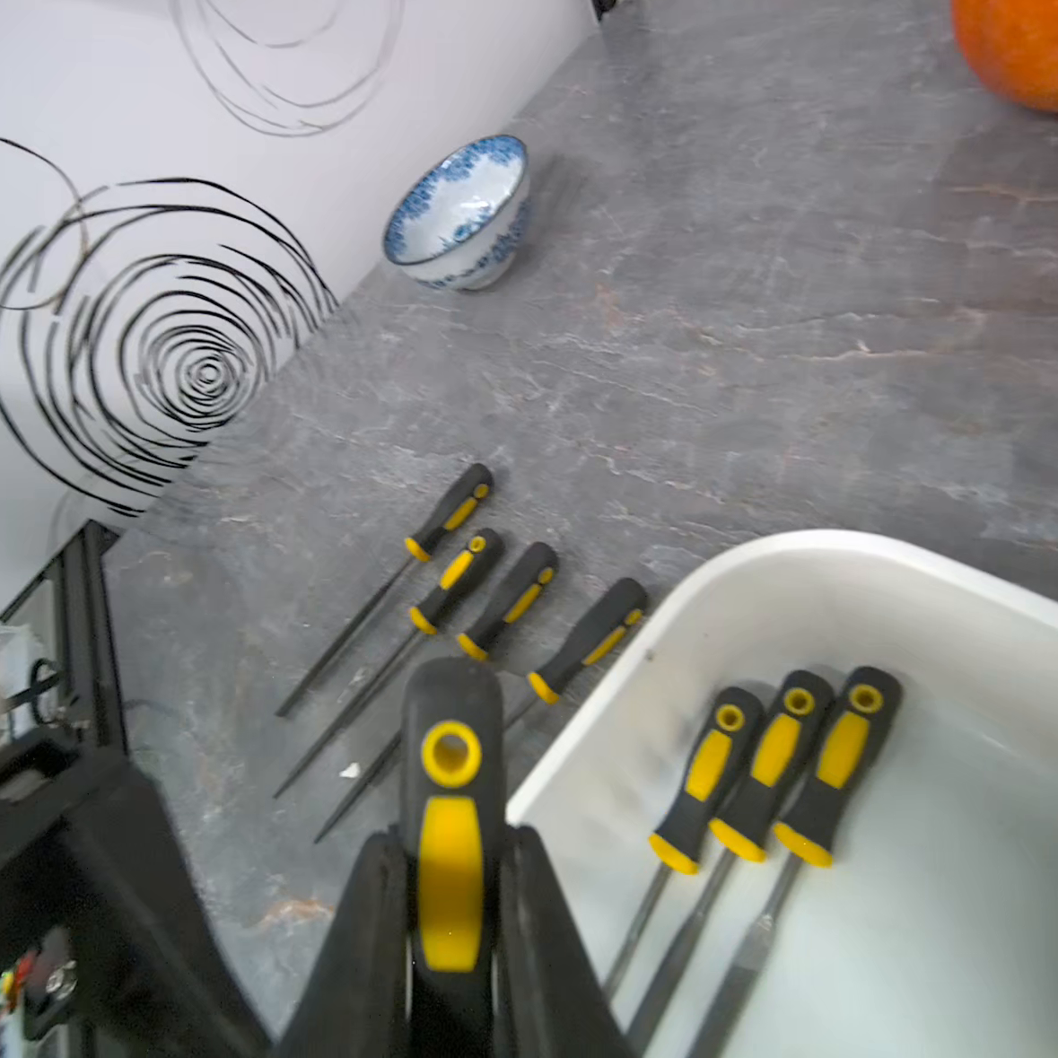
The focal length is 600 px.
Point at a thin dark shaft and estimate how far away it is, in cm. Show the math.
Pixel: (385, 589)
Opposite edges: (278, 715), (411, 557)
Size in pixels = sqrt((411 - 278)**2 + (715 - 557)**2) = 207 px
Real size ~ 11.3 cm
Depth = focal length * real size / size in pixels = 600 * 11.3 / 207 = 32.8 cm
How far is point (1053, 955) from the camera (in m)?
0.156
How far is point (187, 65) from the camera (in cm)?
48.8
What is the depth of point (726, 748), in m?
0.205
